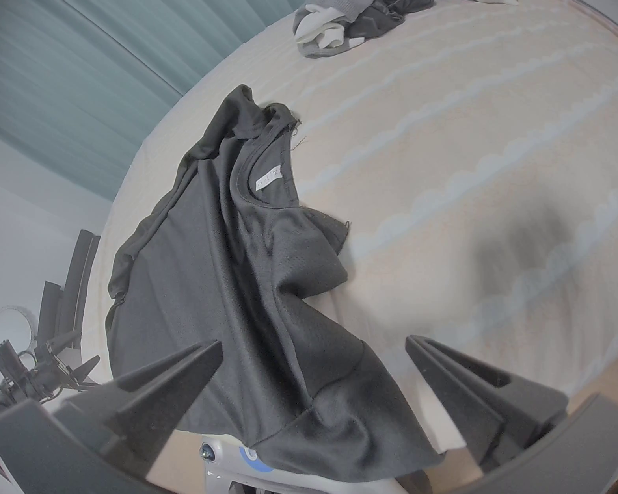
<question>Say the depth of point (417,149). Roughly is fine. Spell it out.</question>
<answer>Five inches.</answer>
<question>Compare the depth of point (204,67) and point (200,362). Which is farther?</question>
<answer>Point (204,67).</answer>
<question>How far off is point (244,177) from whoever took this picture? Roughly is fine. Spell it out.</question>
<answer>Nine inches.</answer>
